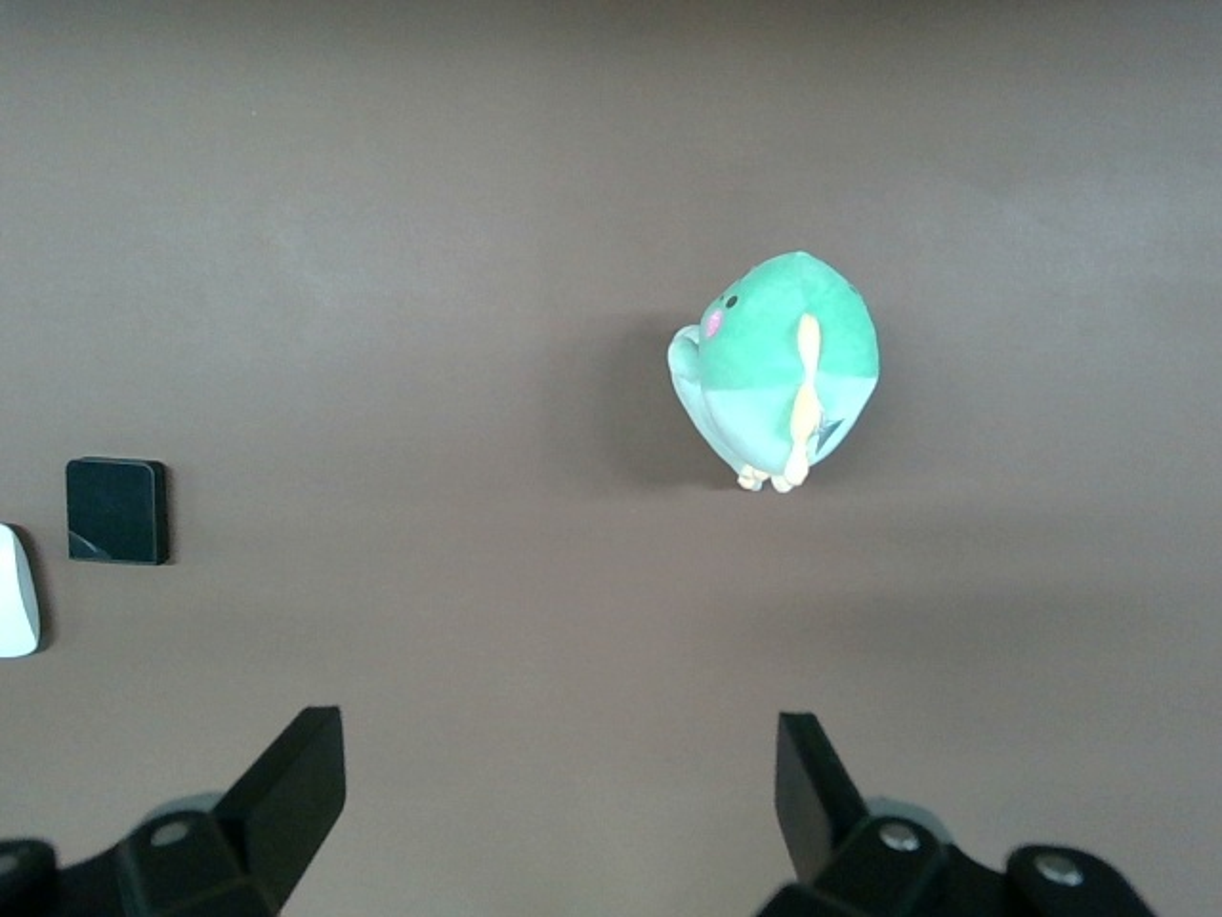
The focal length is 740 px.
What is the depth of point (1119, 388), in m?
0.577
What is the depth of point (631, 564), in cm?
60.2
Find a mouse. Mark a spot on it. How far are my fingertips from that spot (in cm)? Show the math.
Where the fingertips would meet: at (567, 730), depth ≈ 16.4 cm
Mouse: at (12, 591), depth ≈ 59.5 cm
Ahead = object depth - fingertip depth = 59.5 - 16.4 = 43.1 cm
Right of the fingertips ≈ -48.0 cm
Down from the fingertips ≈ 4.6 cm
Distance = √(ahead² + right² + down²) = √(43.1² + (-48.0)² + 4.6²) = 64.7 cm
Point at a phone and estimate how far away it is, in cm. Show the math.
Pixel: (115, 509)
Opposite edges: (117, 459), (117, 562)
Apparent span = 562 - 459 = 103 px
Actual span ≈ 8.5 cm
Distance from the camera = focal length × actual span / apparent span = 740 × 8.5 / 103 = 61.1 cm
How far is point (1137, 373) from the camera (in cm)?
57.5
